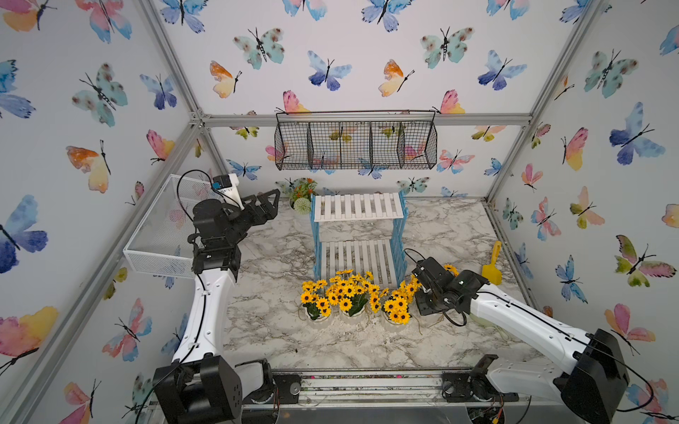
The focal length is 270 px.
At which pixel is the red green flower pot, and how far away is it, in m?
(300, 202), 0.993 m
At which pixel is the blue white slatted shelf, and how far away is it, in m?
(365, 234), 1.114 m
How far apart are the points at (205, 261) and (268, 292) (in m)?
0.438
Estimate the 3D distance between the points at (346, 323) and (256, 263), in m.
0.413
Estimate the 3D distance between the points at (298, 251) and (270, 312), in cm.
25.8
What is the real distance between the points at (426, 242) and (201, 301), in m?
0.843
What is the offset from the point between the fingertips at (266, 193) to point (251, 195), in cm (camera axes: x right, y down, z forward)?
-4.5, 0.4, 1.3
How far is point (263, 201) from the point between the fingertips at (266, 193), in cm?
9.8
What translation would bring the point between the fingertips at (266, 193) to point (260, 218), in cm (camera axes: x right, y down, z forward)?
1.0, 7.0, -8.3
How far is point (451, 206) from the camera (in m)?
1.209
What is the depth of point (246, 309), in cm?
90.7
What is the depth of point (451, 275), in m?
0.635
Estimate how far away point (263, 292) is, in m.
0.943
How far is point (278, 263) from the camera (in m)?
1.022
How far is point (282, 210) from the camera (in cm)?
119.7
